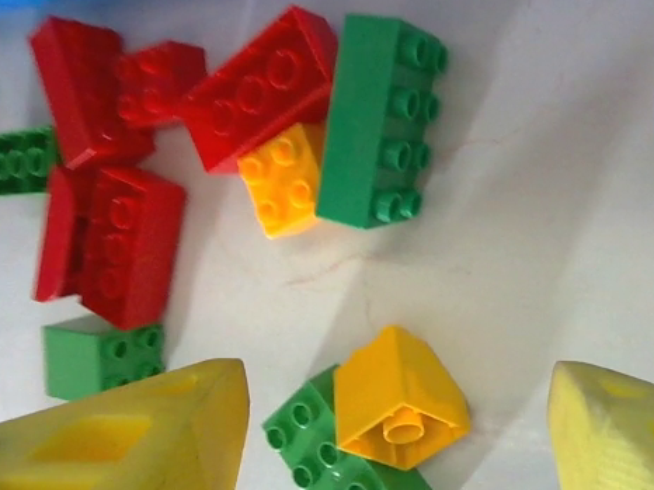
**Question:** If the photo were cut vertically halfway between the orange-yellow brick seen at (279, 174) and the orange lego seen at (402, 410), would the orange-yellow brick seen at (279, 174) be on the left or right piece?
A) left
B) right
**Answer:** A)

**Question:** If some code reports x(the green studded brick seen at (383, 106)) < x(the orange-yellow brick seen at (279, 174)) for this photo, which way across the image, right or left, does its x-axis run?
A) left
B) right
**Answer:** A)

